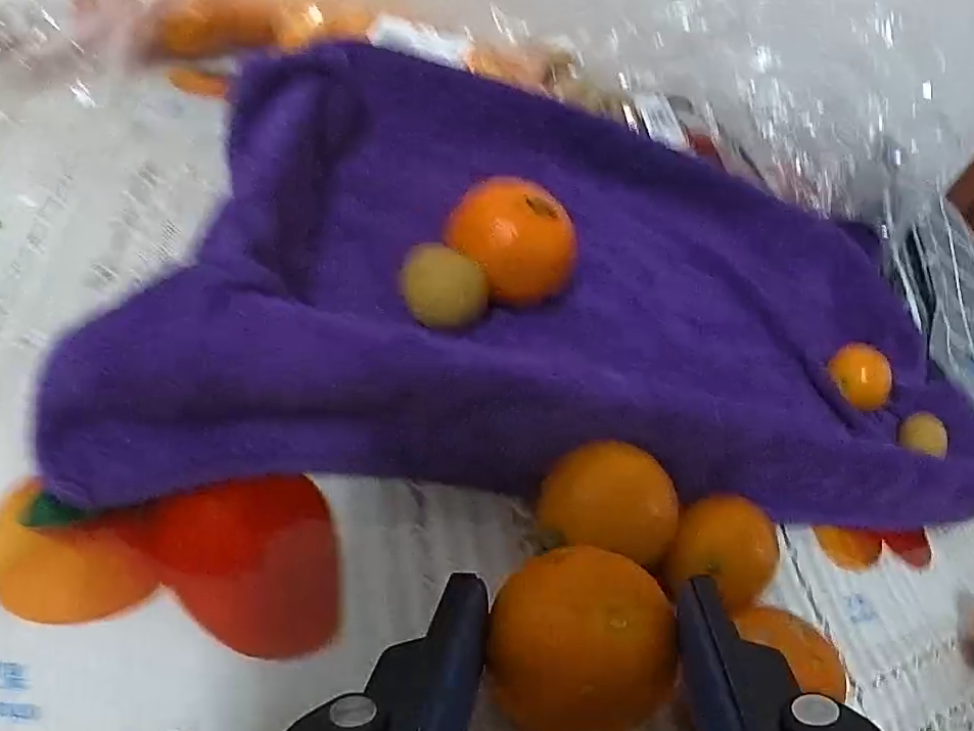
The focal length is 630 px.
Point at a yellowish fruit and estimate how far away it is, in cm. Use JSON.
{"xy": [447, 286], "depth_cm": 17.4}
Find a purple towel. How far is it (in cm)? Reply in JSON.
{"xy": [707, 306], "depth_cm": 27.6}
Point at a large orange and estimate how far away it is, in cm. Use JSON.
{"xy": [605, 495], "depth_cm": 14.5}
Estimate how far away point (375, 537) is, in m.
0.138
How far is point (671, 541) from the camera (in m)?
0.151
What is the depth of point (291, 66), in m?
0.186
